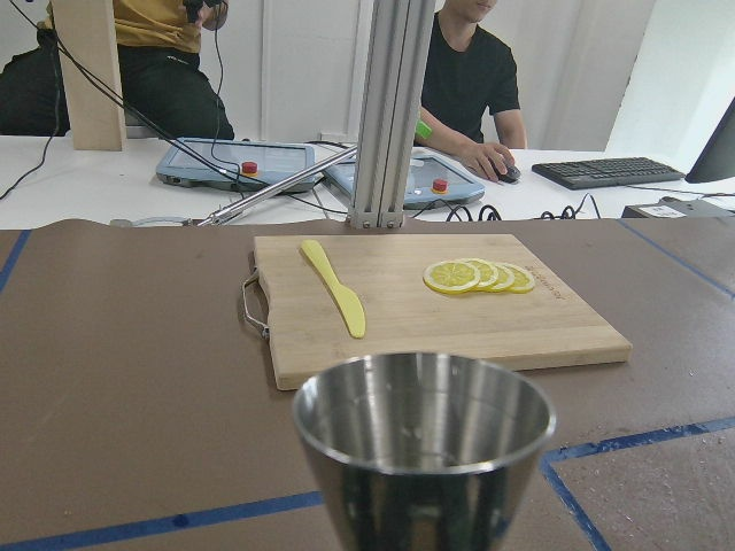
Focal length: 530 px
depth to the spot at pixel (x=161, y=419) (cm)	37
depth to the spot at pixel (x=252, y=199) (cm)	92
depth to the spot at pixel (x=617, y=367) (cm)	49
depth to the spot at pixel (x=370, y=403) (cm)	14
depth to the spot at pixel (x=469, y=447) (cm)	14
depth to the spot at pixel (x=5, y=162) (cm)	100
